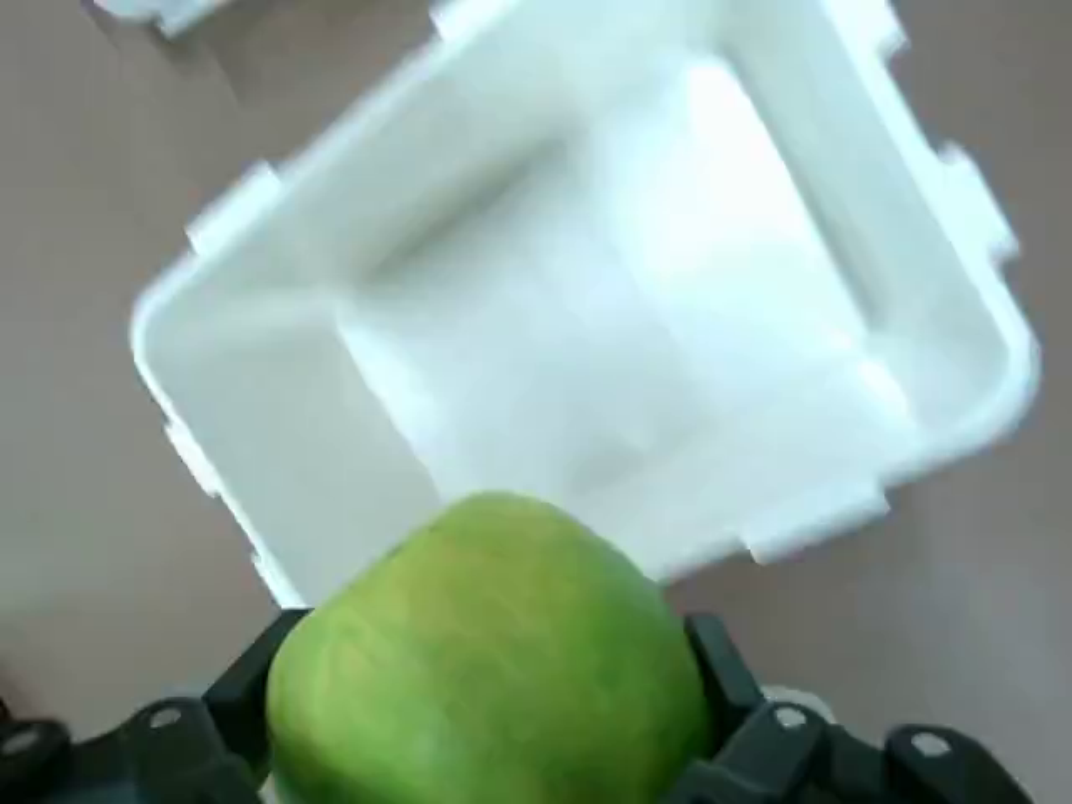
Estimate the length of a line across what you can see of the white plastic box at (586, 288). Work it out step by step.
Actual size ~ 23.3 cm
Endpoints: (134, 321), (1003, 258)
Apparent size = sqrt((1003 - 134)**2 + (321 - 258)**2) = 871 px
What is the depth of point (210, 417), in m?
0.217
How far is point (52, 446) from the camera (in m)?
0.364
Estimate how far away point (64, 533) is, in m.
0.378
